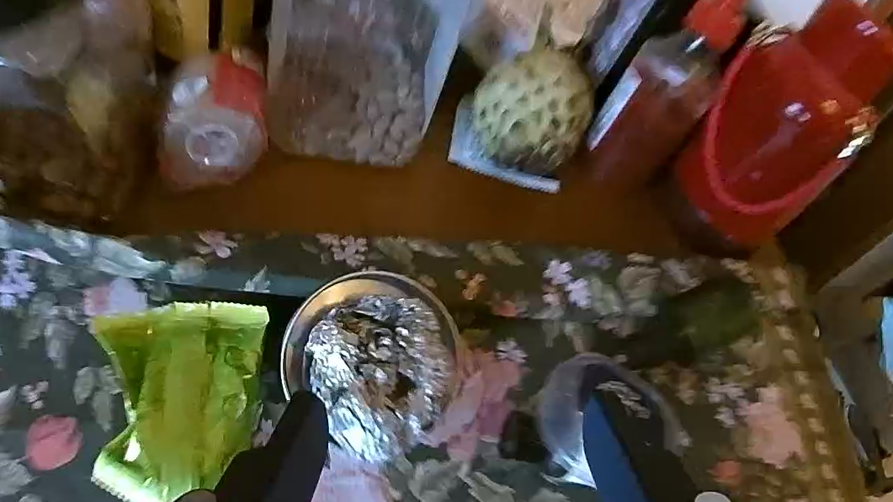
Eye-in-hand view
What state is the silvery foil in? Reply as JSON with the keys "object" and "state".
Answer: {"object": "silvery foil", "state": "crumpled"}
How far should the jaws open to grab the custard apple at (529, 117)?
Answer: 68 mm.
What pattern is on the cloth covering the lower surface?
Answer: It has a floral pattern with pink and pale flowers and leaves on a dark background.
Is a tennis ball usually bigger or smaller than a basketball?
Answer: A tennis ball is much smaller than a basketball.
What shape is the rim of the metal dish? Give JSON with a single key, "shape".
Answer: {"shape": "round"}
